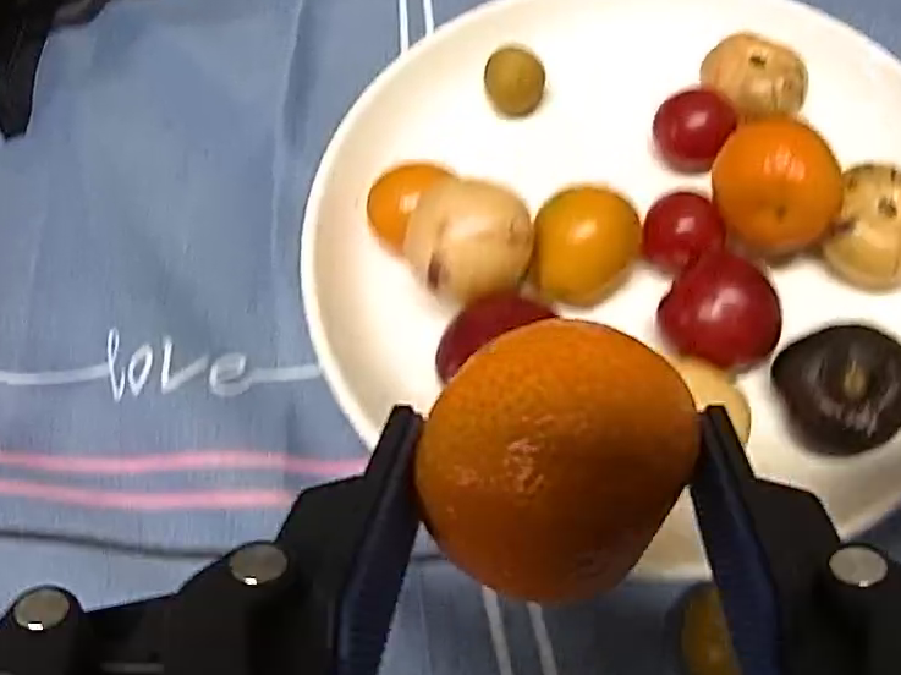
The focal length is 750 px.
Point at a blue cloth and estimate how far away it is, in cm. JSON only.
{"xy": [55, 373], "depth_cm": 25.5}
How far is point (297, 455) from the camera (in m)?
0.237
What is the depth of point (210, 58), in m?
0.352
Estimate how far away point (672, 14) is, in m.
0.325
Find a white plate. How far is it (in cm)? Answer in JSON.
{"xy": [619, 42], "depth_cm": 32.6}
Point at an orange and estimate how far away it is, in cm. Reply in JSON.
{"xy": [558, 445], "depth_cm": 9.6}
